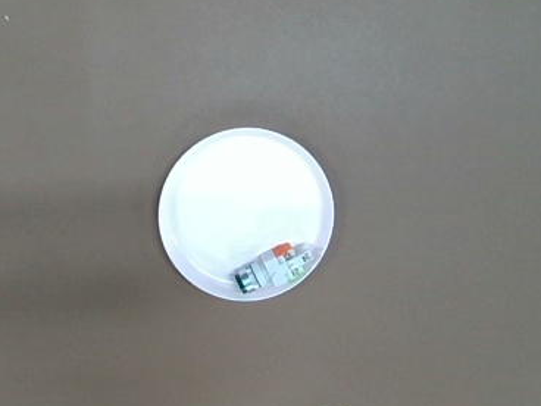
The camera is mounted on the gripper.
The physical width of the white plate seen at (247,191) comes out to 182 millimeters.
The white plate seen at (247,191) lies at roughly 606 millimeters from the camera.
